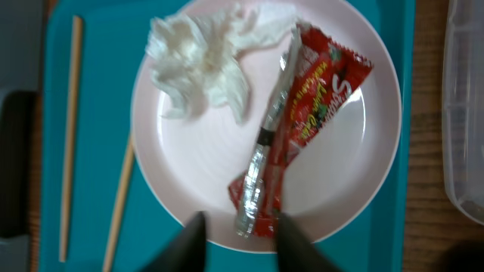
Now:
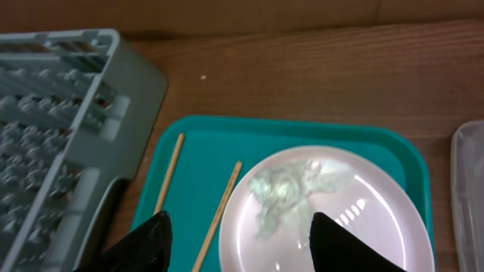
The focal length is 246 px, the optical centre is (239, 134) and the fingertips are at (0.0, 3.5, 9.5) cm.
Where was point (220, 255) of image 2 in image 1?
[136, 152]
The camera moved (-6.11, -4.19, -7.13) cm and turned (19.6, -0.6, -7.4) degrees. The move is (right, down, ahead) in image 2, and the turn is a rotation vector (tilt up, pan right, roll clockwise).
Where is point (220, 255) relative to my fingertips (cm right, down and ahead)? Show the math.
In image 1: (136, 152)
Lens distortion: small
Corrected for the turn = (136, 152) rotated by (-19.6, 0.6, 7.4) degrees = (124, 227)
Disparity in x = 124 − 220 = -96 px
Pixels from centre = 124 − 239 = -115 px
Depth = (focal length × move right − pixels from centre × move ahead) / disparity = (246 × (-6.11) − (-115) × (-7.13)) / (-96) = (-1503.06 − 819.95) / (-96) = -2323.01 / (-96) = 24.2 cm
Right of the camera = (x − centre x) × depth / focal length = (220 − 239) × 24.2 / 246 = -1.9 cm
Down from the camera = (y − centre y) × depth / focal length = (255 − 134) × 24.2 / 246 = 11.9 cm
From the fingertips = (right, down, depth) − fingertips = (-1.9, 11.9, 24.2) − (0.0, 3.5, 9.5) = (-1.9, 8.4, 14.7) cm
Between the fingers? no
